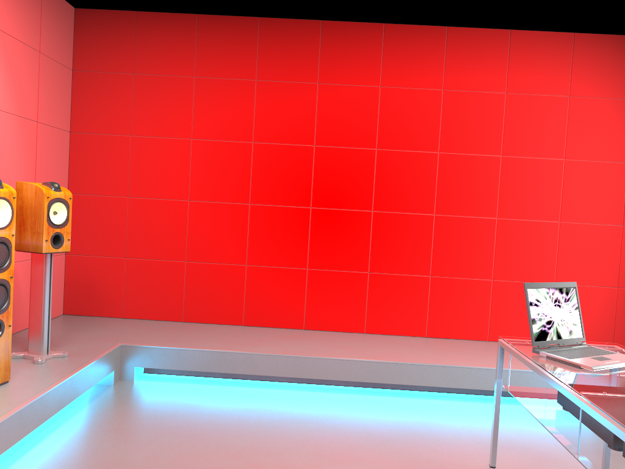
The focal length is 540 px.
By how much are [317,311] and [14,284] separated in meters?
2.23

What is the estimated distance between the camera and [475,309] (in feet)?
14.4

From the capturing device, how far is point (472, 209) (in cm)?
436

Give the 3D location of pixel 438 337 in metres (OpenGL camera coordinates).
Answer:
(1.03, -0.84, -4.41)

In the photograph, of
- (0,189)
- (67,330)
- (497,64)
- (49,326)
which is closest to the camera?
(0,189)

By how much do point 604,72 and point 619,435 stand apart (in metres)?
3.65

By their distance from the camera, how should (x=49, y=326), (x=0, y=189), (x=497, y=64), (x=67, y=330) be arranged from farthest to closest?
(x=497, y=64) > (x=67, y=330) > (x=49, y=326) > (x=0, y=189)

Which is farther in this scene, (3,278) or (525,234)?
(525,234)

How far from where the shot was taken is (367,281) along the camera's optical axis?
440cm

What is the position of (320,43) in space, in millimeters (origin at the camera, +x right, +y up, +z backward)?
(66, 1527, -4332)

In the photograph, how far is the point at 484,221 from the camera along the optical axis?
14.3 ft

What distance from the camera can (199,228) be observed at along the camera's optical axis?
14.5 feet

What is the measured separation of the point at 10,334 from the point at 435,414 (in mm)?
2475

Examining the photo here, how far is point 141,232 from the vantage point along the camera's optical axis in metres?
4.43

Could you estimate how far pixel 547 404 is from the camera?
2.24 m

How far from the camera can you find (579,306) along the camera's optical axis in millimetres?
2400

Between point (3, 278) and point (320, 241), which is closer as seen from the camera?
point (3, 278)

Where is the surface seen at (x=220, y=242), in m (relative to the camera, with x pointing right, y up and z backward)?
(-0.75, -0.07, -4.42)

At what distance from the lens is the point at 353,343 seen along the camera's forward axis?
13.3ft

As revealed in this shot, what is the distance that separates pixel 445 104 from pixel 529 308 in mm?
2481

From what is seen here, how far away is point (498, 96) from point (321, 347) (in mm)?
2414

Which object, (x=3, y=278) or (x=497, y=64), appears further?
(x=497, y=64)

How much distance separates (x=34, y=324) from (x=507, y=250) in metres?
3.45
